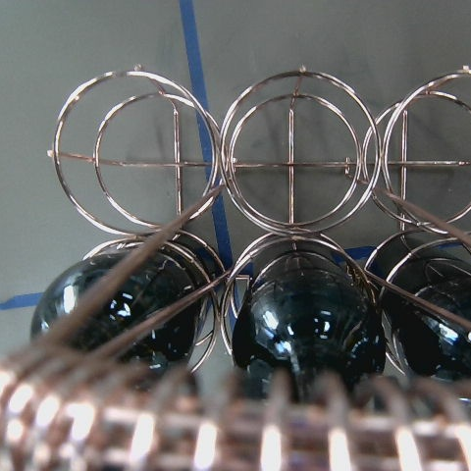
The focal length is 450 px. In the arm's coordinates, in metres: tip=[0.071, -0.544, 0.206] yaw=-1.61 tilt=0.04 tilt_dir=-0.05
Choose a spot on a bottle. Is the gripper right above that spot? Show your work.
Bottle: pixel (433, 347)
Where the gripper would land: (299, 296)
Offset right in the picture ≈ 0.055 m
Offset up in the picture ≈ 0.006 m (as if seen from straight overhead; perspective puts the point's pixel below the landing spot)
Picture right, in the arm's axes = (cos(yaw), sin(yaw)) = (cos(-1.61), sin(-1.61)) = (-0.039, -0.999)
Picture up, in the arm's axes = (-sin(yaw), cos(yaw)) = (0.999, -0.039)
Move = offset right × picture right + offset up × picture up = 0.055 × (-0.039, -0.999) + 0.006 × (0.999, -0.039) = (0.004, -0.055) m
Target = tip + move = (0.071, -0.544) + (0.004, -0.055) = (0.075, -0.599) m
Length of the move = √(0.004² + (-0.055)²) = 0.055 m
Lined up (within 0.02 m)? 0.055 ≥ 0.02, so no
